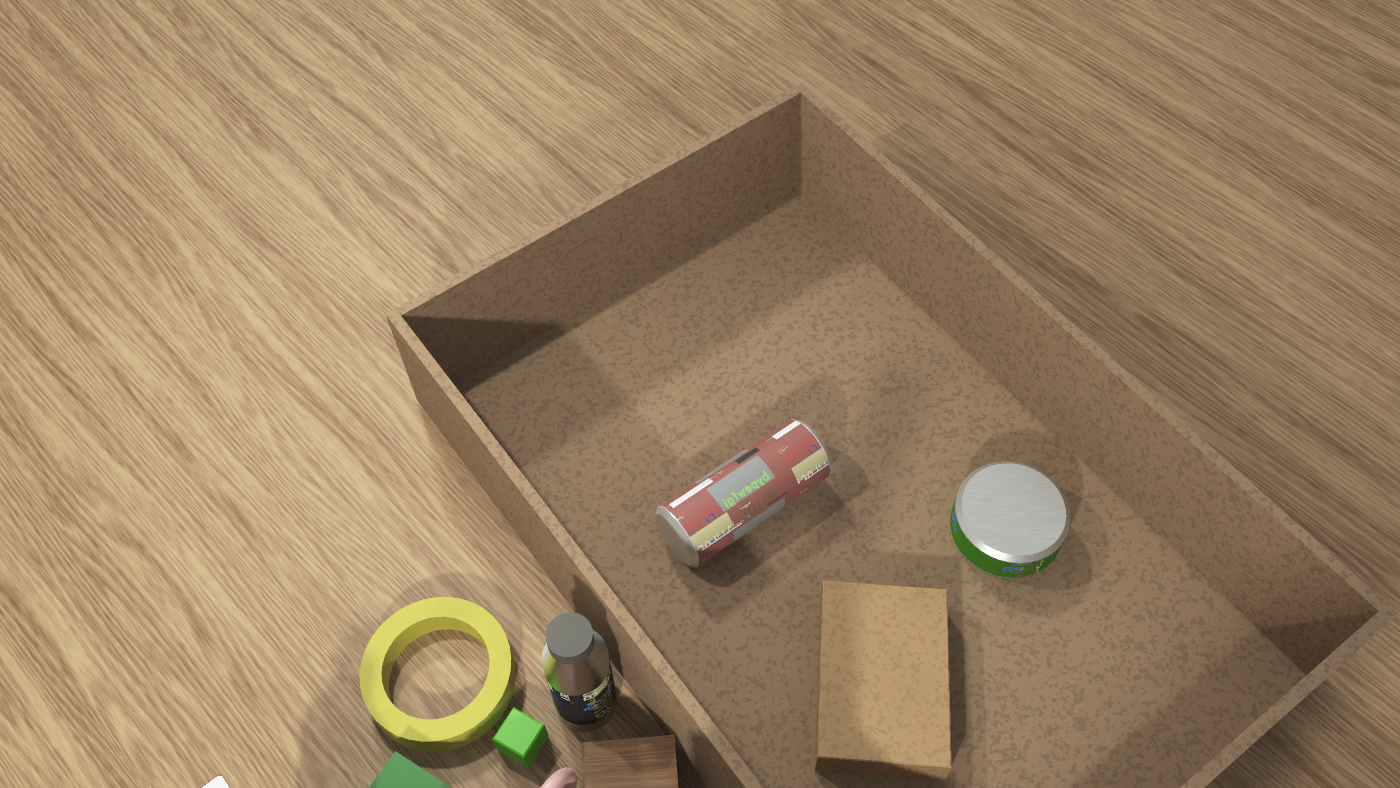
Q1. Distance of the can at (1009, 519) from the lens? (in mm) Roughly is fine.
A1. 940 millimeters

Q2. Tell me if the surface at (905, 577) is farther away than the bottle at (578, 673).
A2. yep

Q3. For this image, determine the depth of the surface at (870, 209). (in mm) Roughly is fine.
A3. 1072 millimeters

Q4. I'm wondering how far the surface at (210, 498) is from the can at (1009, 519). (in mm) Roughly is fine.
A4. 617 millimeters

Q5. Tell me the distance from the camera to the box at (883, 681). (in mm) Roughly is fine.
A5. 878 millimeters

Q6. How far off is the surface at (210, 498) from whoever took this picture? (in mm) Roughly is fine.
A6. 1000 millimeters

Q7. So how far away from us is the surface at (729, 276) in this picture? (in mm) Roughly is fine.
A7. 1109 millimeters

